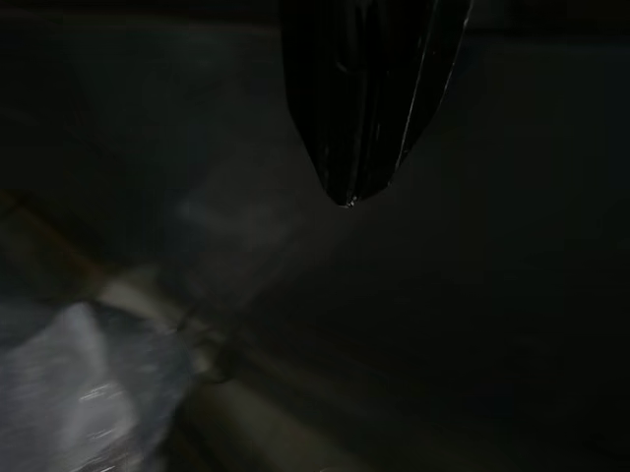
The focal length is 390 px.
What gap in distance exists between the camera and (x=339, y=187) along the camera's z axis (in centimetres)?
9.4

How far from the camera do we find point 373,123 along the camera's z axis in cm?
7.6
